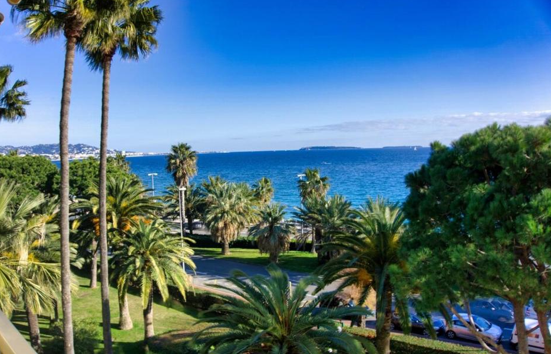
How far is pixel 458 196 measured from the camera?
9.04 metres

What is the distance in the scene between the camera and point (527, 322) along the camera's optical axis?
1853cm

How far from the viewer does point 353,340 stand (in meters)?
9.62

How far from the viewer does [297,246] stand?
127 ft

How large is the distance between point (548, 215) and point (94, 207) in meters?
17.5

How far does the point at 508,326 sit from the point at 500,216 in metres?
16.9

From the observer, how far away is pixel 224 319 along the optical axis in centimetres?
1071

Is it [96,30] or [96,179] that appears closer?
[96,30]

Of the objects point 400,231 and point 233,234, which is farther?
point 233,234

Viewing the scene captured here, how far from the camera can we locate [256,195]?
44.0m

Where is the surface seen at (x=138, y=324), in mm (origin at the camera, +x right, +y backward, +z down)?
(-6926, -19774, 7510)

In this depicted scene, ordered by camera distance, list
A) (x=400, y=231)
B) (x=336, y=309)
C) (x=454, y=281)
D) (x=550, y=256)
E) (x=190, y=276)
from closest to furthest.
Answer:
1. (x=550, y=256)
2. (x=454, y=281)
3. (x=336, y=309)
4. (x=400, y=231)
5. (x=190, y=276)

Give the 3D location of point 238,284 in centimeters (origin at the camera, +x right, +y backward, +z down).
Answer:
(-110, -1156, 317)

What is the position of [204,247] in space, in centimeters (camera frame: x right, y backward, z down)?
(-753, -4174, 757)

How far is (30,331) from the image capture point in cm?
1467

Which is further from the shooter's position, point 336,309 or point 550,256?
point 336,309

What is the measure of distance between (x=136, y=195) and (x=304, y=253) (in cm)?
2118

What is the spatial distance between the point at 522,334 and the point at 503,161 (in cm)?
478

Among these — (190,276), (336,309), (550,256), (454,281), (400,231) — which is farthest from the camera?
(190,276)

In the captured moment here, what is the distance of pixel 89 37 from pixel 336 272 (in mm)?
10839

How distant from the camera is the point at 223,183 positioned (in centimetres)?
3966

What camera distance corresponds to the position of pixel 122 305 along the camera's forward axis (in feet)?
60.5

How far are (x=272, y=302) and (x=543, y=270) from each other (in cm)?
638
